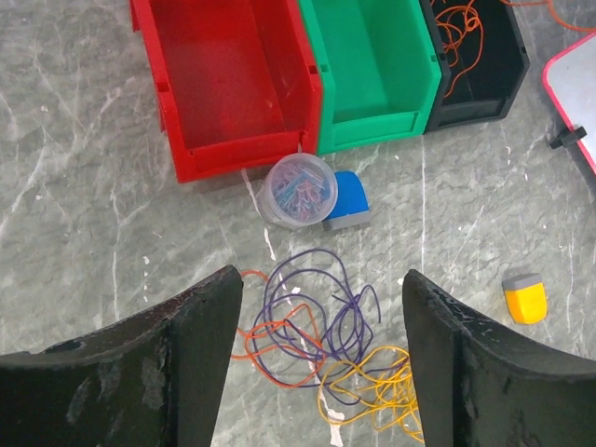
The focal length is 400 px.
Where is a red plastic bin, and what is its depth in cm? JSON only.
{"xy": [235, 74], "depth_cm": 37.1}
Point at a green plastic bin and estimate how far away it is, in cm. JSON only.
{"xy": [369, 36], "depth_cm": 43.2}
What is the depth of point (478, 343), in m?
0.078
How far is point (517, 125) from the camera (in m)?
0.509
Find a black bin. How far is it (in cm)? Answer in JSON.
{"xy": [479, 102], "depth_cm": 42.8}
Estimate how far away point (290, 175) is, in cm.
33.2
